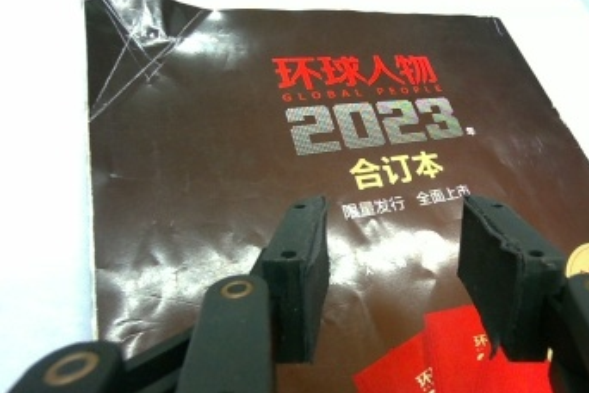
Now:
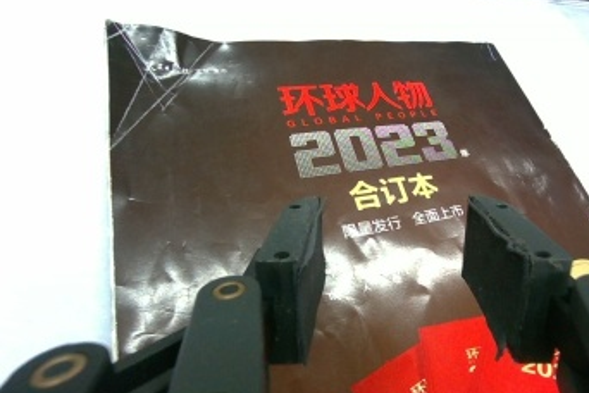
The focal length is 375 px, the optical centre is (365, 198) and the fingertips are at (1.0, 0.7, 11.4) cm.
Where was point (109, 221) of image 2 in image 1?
[88, 199]
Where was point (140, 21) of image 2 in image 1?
out of view
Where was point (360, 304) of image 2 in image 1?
[362, 288]
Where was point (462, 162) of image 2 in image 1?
[468, 141]
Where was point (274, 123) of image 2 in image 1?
[269, 96]
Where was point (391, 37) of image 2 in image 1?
[391, 9]
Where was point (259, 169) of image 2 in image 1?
[253, 145]
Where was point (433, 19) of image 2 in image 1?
out of view
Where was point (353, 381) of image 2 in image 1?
[356, 371]
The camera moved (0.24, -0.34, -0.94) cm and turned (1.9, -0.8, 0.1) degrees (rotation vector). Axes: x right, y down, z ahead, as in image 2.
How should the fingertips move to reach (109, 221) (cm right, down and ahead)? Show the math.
Same point in image 1: (88, 199)
Lens distortion: small, but the parallax is too slight for a reliable depth
Depth by eye ≈ 12.5 cm
Right of the camera = (x − centre x) × depth ÷ focal length = (109 − 365) × 12.5 ÷ 375 = -8.5 cm
Down from the camera = (y − centre y) × depth ÷ focal length = (221 − 198) × 12.5 ÷ 375 = 0.8 cm
From the fingertips = (right, down, depth) − fingertips = (-8.5, 0.8, 12.5) − (1.0, 0.7, 11.4) = (-9.5, 0.1, 1.1) cm
If I closed now, would that point be between the fingertips? no
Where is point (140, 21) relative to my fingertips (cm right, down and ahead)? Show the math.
Same point in image 1: out of view, so can't triangulate
Depth by eye ≈ 17.1 cm
Right of the camera = (x − centre x) × depth ÷ focal length = (140 − 365) × 17.1 ÷ 375 = -10.3 cm
Down from the camera = (y − centre y) × depth ÷ focal length = (21 − 198) × 17.1 ÷ 375 = -8.1 cm
From the fingertips = (right, down, depth) − fingertips = (-10.3, -8.1, 17.1) − (1.0, 0.7, 11.4) = (-11.3, -8.8, 5.7) cm
If I closed now, would that point be between the fingertips? no
